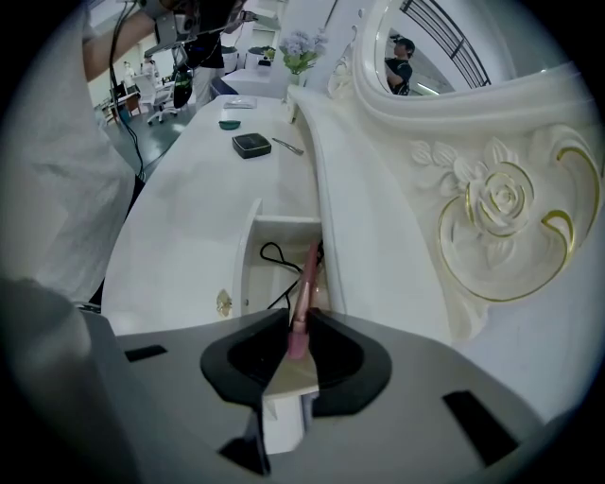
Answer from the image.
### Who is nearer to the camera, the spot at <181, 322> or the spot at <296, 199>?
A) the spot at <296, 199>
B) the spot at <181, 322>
B) the spot at <181, 322>

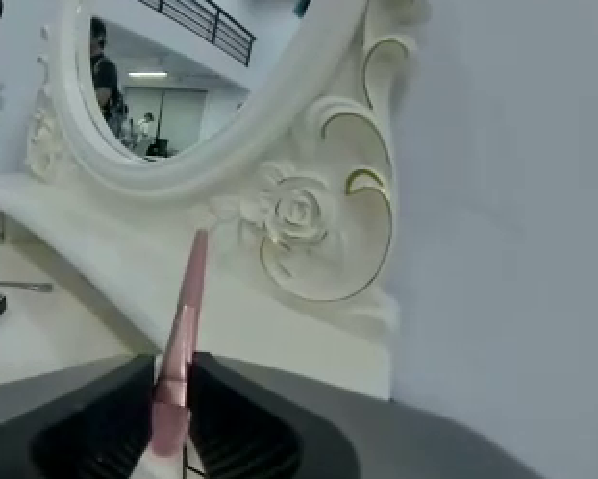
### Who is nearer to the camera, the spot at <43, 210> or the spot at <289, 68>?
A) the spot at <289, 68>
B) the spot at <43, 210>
A) the spot at <289, 68>

